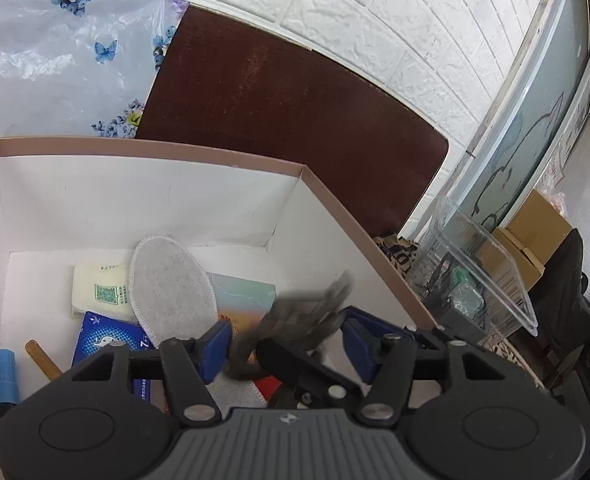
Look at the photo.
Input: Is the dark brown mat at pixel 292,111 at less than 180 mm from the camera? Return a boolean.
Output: False
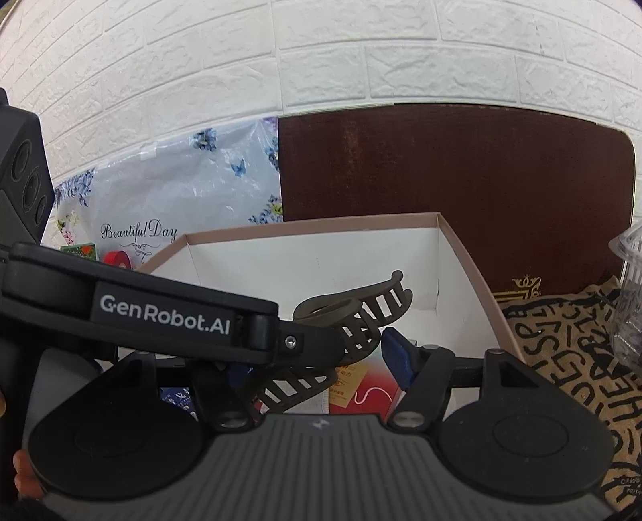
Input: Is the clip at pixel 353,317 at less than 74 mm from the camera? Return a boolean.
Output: False
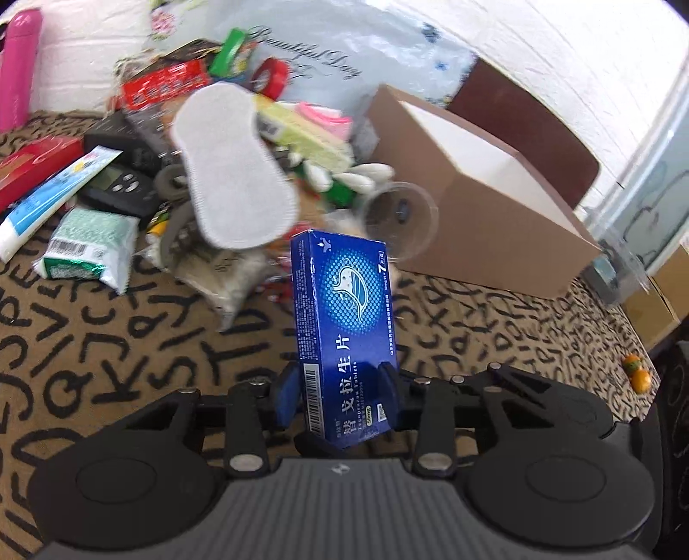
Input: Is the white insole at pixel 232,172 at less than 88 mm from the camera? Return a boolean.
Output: False
